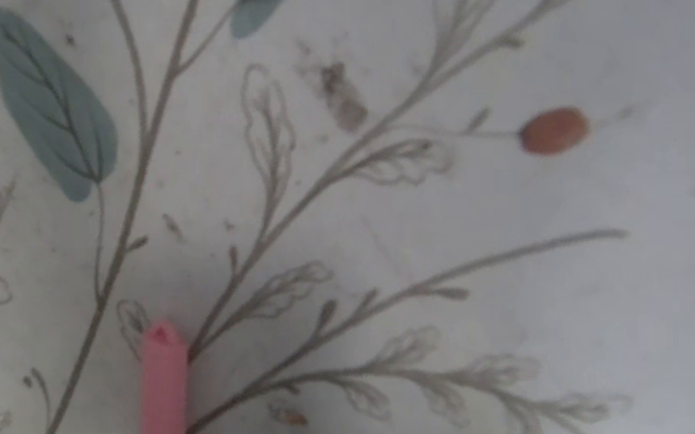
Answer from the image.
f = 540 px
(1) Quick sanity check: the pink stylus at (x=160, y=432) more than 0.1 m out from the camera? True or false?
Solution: False
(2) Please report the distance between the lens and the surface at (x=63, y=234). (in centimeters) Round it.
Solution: Approximately 8 cm.
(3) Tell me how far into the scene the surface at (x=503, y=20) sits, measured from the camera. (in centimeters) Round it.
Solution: Roughly 8 cm.
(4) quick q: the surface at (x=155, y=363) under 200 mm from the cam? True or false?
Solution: True
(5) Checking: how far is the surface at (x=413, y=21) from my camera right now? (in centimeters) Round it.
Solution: It's 8 cm away.
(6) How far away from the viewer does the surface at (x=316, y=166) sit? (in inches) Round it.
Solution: It's roughly 3 in from the lens.
